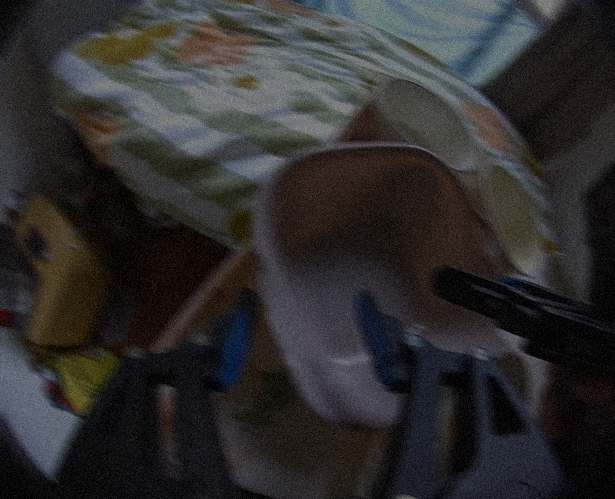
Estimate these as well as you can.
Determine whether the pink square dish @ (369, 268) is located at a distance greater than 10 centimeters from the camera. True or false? True.
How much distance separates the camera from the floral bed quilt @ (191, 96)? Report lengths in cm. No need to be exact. 45
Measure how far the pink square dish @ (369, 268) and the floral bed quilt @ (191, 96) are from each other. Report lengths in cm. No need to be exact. 57
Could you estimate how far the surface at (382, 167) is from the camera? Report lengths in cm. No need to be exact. 15
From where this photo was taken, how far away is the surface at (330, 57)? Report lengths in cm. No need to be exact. 59
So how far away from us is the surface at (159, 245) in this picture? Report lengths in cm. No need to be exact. 83
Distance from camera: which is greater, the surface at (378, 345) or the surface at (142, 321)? surface at (142, 321)
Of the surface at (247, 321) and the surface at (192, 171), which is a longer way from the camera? surface at (192, 171)
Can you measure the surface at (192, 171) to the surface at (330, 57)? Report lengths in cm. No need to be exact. 56
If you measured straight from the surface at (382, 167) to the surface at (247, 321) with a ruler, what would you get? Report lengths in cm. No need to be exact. 12
